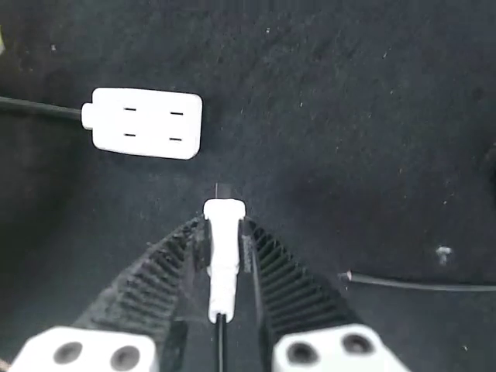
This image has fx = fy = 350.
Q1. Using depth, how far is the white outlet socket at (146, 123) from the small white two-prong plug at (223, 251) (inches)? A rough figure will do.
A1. Approximately 3 inches

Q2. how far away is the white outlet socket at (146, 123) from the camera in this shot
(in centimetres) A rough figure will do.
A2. Approximately 16 centimetres

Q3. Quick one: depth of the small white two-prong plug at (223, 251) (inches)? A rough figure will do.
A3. Approximately 5 inches

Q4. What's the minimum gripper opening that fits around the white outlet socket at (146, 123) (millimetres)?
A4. Approximately 30 millimetres

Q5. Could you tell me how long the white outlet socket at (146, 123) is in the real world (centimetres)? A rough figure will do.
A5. Approximately 6 centimetres

